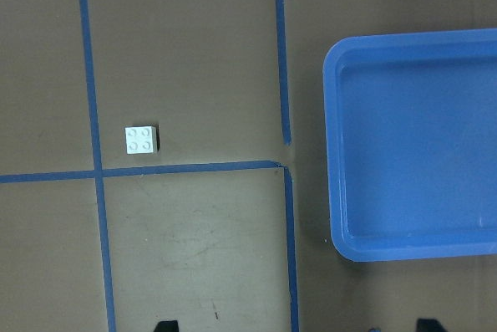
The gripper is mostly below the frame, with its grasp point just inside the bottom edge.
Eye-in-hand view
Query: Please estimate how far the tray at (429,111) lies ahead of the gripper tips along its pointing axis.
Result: 340 mm
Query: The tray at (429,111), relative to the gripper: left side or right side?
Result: Right
